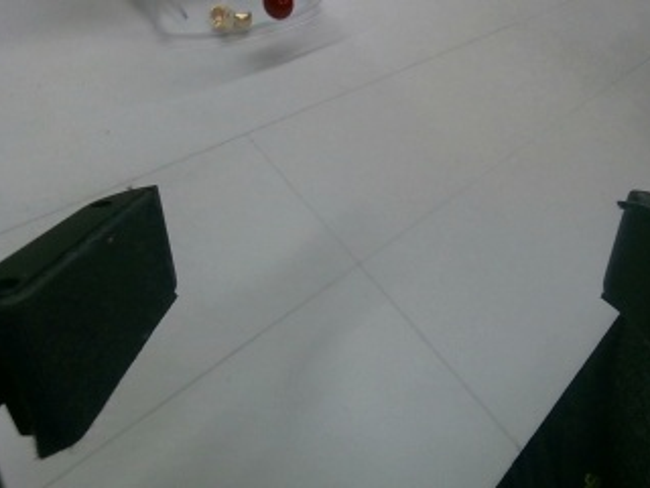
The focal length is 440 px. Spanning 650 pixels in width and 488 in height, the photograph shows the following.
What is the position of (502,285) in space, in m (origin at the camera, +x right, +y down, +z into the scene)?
(0.092, 0.022, 0.221)

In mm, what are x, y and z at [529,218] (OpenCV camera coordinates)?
(120, -15, 250)

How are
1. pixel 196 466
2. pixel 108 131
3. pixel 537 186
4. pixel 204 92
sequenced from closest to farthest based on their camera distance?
pixel 196 466, pixel 108 131, pixel 204 92, pixel 537 186

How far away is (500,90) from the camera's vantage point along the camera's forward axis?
0.308 meters

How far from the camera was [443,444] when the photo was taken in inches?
6.91

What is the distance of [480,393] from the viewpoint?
0.622 ft

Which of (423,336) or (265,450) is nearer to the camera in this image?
(265,450)

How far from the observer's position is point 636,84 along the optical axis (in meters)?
0.361

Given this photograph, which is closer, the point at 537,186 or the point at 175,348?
the point at 175,348

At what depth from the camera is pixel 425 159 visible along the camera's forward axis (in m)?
0.256

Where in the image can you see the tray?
(234, 21)

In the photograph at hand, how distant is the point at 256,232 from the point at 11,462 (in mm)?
117

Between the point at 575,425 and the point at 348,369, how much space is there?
0.109 metres

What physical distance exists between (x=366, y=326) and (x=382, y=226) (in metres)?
0.055

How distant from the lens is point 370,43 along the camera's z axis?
0.992 feet

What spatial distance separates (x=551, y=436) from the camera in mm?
186

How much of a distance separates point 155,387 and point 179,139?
12.0 cm

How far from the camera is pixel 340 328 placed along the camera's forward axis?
0.628ft
